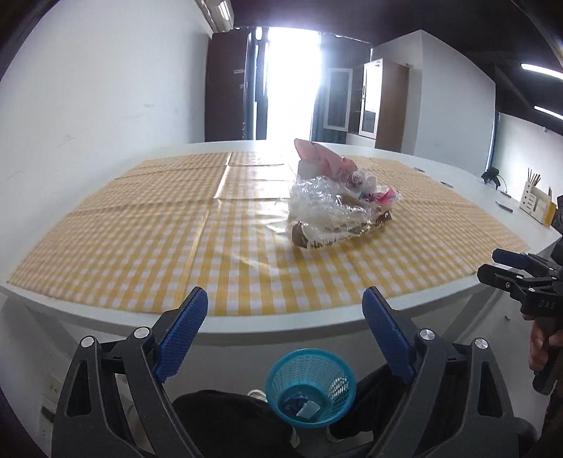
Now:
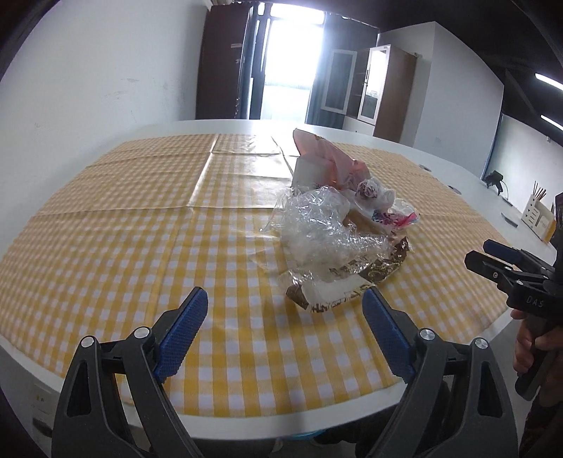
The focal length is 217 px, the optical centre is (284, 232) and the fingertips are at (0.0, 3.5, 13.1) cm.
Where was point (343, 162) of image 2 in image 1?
[334, 161]
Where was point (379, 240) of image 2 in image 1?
[364, 210]
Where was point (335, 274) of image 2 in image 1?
[329, 230]
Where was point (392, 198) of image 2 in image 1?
[374, 182]
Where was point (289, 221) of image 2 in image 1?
[294, 197]
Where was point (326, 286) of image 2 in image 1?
[321, 233]
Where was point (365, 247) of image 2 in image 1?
[352, 214]
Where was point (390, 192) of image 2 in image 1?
[372, 178]
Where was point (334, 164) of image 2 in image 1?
[328, 164]
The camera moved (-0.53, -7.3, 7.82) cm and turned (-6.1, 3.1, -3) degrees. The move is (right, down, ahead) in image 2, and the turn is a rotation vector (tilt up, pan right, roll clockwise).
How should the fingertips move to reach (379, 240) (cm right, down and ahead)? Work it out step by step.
Same point in image 1: (364, 210)
Lens distortion: small
Corrected for the turn = (364, 210) rotated by (6.1, -3.1, 3) degrees = (354, 191)
Shift in y = 191 - 240 = -49 px
Pixels from centre = 191 - 232 = -41 px
Depth = (focal length * move down - pixels from centre * move ahead) / shift = (217 * (-7.3) - (-41) * 7.82) / (-49) = (-1584.1 - (-320.62)) / (-49) = -1263.48 / (-49) = 25.8 cm
Right of the camera ≈ 12.1 cm
Down from the camera ≈ 1.0 cm
From the fingertips = (right, down, depth) - fingertips = (12.1, 1.0, 25.8) - (0.0, 3.5, 13.1) = (12.1, -2.5, 12.7) cm
Between the fingers? no
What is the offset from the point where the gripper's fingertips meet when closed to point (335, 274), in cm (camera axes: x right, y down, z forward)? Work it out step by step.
Same point in image 1: (329, 230)
Lens distortion: small
Corrected for the turn = (329, 230) rotated by (6.1, -3.1, 3) degrees = (318, 209)
Shift in y = 209 - 274 = -65 px
Pixels from centre = 209 - 232 = -23 px
Depth = (focal length * move down - pixels from centre * move ahead) / shift = (217 * (-7.3) - (-23) * 7.82) / (-65) = (-1584.1 - (-179.86)) / (-65) = -1404.24 / (-65) = 21.6 cm
Right of the camera ≈ 5.2 cm
Down from the camera ≈ 4.3 cm
From the fingertips = (right, down, depth) - fingertips = (5.2, 4.3, 21.6) - (0.0, 3.5, 13.1) = (5.2, 0.8, 8.5) cm
Between the fingers? no
